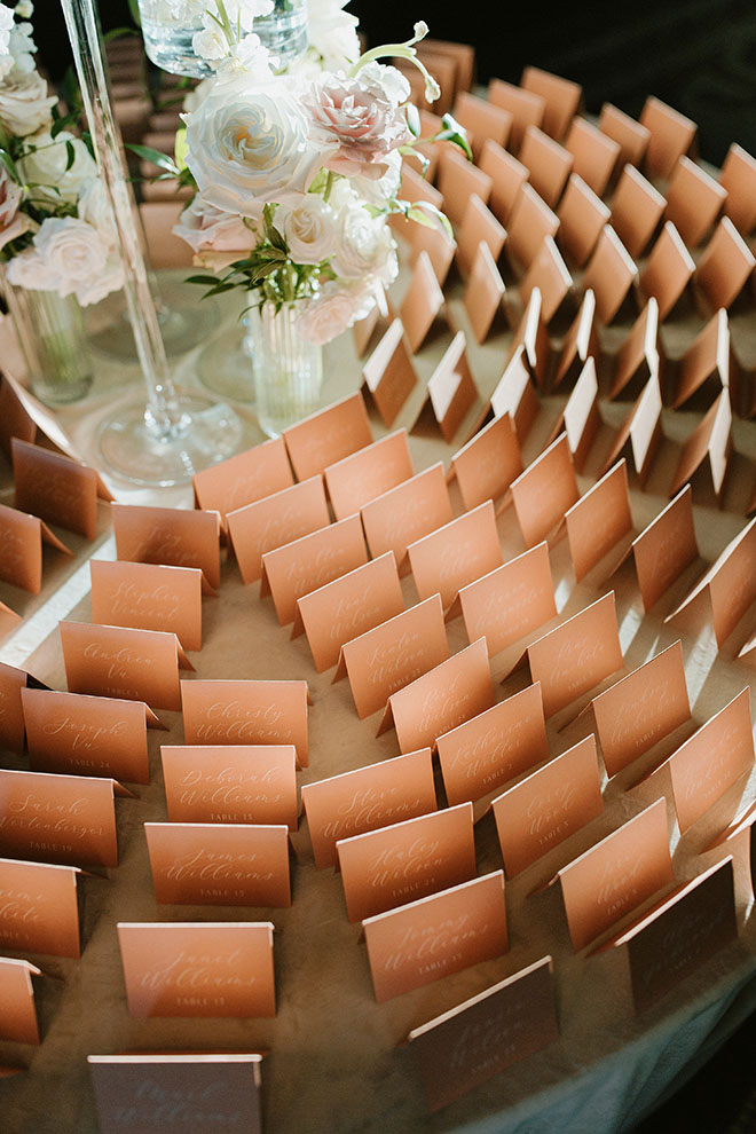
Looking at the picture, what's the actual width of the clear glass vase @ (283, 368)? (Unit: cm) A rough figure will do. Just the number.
6

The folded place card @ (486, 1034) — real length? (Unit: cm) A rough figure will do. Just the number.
10

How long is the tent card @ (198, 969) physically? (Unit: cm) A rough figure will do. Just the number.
9

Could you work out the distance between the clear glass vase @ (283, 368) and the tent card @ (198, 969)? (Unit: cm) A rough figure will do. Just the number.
51

